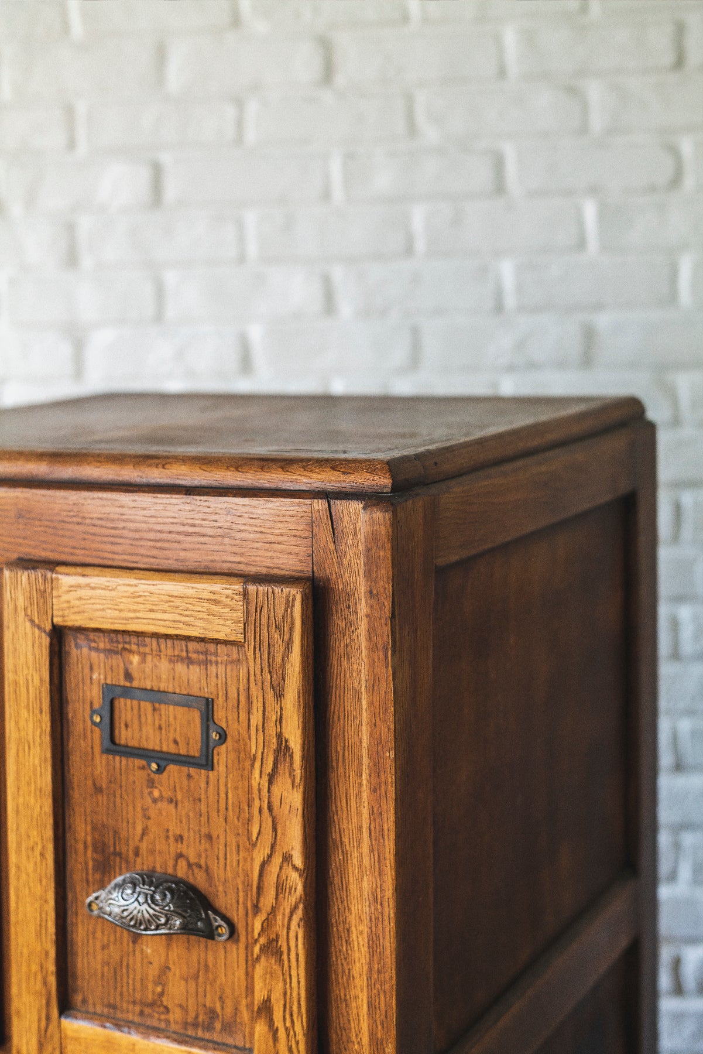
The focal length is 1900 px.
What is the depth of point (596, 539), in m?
1.40
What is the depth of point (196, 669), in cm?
116.4
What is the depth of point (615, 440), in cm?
141.1
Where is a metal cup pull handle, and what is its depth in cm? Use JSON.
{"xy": [158, 906], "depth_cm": 117.9}
